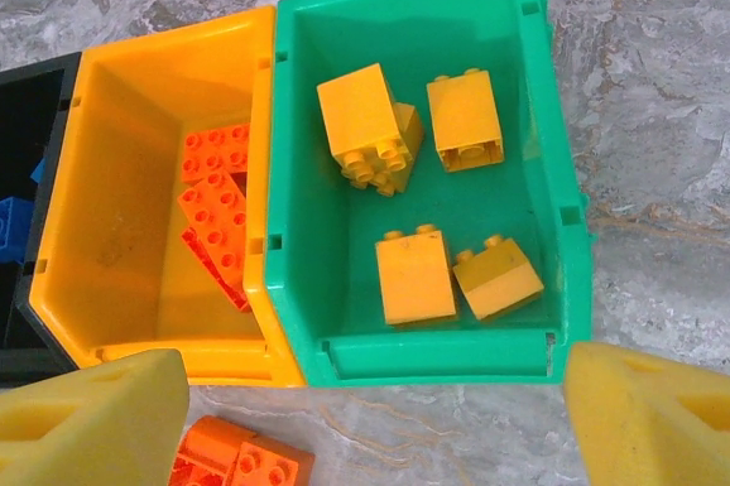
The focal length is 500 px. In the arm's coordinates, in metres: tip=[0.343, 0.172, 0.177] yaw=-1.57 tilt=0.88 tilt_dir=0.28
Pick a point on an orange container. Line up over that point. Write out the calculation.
Orange container: pixel (104, 246)
Spot straight below the gripper: (471, 377)
Gap right in the image ≈ -0.183 m
Gap up in the image ≈ 0.067 m
Image right, in the arm's axes = (cos(yaw), sin(yaw)) = (cos(-1.57), sin(-1.57)) = (0.001, -1.000)
Image up, in the arm's axes = (-sin(yaw), cos(yaw)) = (1.000, 0.001)
Move = gap right * image right + gap up * image up = -0.183 * (0.001, -1.000) + 0.067 * (1.000, 0.001) = (0.067, 0.183) m
Goal = tip + move = (0.343, 0.172) + (0.067, 0.183) = (0.410, 0.355) m
Length of the move = sqrt(0.067^2 + 0.183^2) = 0.195 m
Lined up before the move (within 0.02 m)? 0.195 >= 0.02, so no
